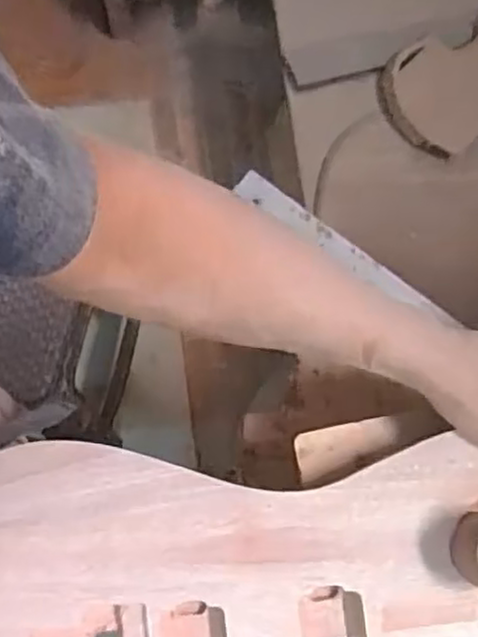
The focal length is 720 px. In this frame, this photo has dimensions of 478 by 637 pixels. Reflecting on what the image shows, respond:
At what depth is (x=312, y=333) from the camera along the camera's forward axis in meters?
0.408

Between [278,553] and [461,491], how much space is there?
12.7 centimetres

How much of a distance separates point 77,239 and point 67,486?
0.222 metres

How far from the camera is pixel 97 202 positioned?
1.000 ft

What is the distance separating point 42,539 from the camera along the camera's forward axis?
1.499 ft

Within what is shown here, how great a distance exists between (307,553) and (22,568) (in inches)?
7.27

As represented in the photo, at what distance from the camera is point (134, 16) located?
5.237ft

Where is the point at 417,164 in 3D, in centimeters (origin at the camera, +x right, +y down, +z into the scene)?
(26.9, -23.0, 114.0)

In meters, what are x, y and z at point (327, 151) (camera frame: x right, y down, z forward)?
(0.132, -0.251, 1.134)

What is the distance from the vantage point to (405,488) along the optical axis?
1.560 ft

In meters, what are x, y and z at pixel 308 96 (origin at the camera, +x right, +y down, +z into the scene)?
(0.103, -0.335, 1.137)

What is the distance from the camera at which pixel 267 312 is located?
0.383m

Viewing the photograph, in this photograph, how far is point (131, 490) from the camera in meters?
0.465

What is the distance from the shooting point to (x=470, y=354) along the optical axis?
0.447m

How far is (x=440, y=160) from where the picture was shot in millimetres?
1148

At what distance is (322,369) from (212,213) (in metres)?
0.373

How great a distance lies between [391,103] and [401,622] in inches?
33.95
